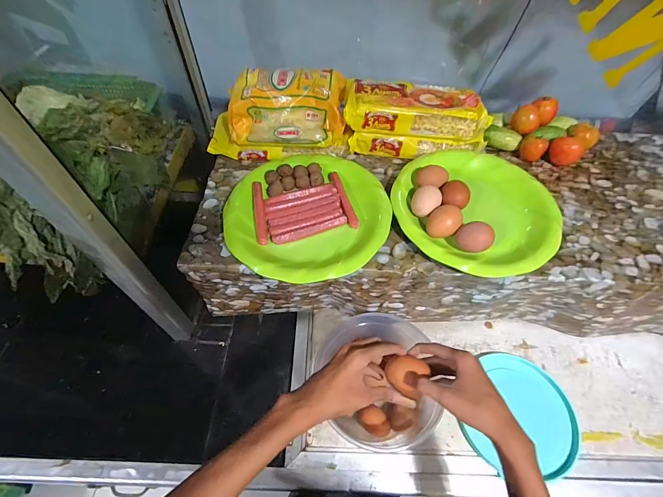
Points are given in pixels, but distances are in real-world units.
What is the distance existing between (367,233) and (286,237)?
0.377 feet

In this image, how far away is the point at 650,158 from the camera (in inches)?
23.42

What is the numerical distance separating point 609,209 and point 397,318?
0.381 m

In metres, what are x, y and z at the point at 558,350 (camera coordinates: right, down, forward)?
(0.425, 0.190, 0.605)

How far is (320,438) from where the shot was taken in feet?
1.675

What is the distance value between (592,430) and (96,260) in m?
0.778

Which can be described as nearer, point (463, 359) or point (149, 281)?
point (463, 359)

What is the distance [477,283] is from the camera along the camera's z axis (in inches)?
18.19

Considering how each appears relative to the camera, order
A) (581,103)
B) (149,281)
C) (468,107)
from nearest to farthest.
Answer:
(149,281)
(468,107)
(581,103)

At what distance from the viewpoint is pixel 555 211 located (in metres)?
0.473

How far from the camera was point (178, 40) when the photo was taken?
523mm

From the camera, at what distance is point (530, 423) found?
54.3 cm

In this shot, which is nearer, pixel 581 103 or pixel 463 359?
pixel 463 359

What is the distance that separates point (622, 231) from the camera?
493 mm

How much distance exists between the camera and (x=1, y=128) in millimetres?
246

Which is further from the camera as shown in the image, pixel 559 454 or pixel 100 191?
pixel 559 454

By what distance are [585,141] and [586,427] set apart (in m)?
0.479

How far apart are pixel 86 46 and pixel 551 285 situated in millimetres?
930

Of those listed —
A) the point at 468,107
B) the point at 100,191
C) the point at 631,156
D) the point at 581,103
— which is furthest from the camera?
the point at 581,103

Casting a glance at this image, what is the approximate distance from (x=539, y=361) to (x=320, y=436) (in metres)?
0.417

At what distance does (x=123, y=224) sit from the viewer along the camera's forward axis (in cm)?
40.7

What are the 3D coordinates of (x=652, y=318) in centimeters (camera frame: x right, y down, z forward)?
(55.3, 12.1, 55.8)

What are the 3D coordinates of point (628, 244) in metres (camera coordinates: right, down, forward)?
(0.441, -0.006, 0.481)
